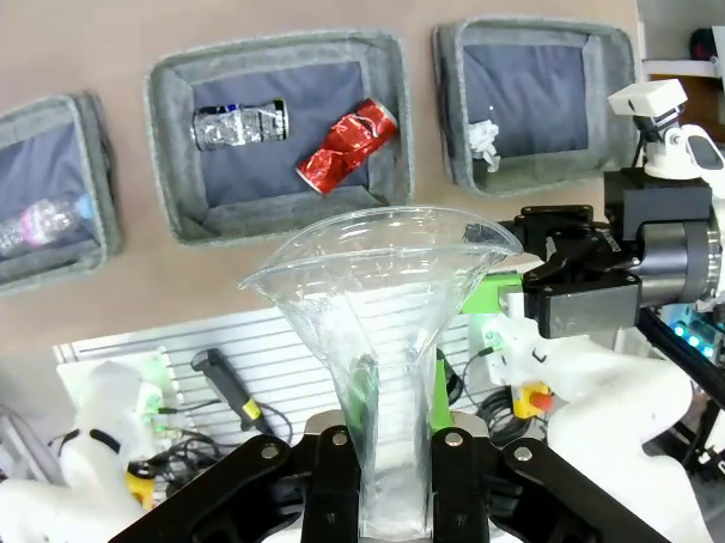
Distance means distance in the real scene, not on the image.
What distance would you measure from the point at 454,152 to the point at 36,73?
0.573 meters

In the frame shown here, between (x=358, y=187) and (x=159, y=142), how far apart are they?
25.2 cm

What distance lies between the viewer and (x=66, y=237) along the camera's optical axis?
1.576 feet

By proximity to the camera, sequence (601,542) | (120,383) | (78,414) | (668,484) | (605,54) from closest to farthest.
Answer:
(601,542), (668,484), (605,54), (78,414), (120,383)

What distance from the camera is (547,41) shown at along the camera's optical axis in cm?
52.0

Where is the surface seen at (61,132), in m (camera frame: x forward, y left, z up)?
(0.443, 0.387, 0.181)

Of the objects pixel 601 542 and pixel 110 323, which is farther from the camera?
pixel 110 323

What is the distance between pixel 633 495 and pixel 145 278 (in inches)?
28.24

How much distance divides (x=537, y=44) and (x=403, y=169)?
28.3cm

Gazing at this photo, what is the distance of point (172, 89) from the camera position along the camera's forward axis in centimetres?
45.5

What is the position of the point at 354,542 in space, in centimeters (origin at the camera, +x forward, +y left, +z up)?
(7.5, 0.2, -5.4)

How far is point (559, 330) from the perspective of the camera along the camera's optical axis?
0.708ft

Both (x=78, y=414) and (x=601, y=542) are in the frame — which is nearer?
(x=601, y=542)

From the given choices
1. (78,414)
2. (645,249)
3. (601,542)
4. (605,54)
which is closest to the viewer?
(601,542)

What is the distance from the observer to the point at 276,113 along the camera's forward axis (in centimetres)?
45.4

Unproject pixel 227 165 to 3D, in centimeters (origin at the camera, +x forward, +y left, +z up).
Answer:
(51.1, 16.7, 13.2)

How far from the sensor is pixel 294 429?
2.789 ft

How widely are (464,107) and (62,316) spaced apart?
0.618 meters

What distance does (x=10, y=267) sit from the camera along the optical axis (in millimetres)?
480

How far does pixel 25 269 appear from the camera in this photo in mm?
488

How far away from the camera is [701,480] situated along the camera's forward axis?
1.687m

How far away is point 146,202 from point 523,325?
652 millimetres

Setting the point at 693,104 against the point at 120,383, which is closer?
the point at 120,383
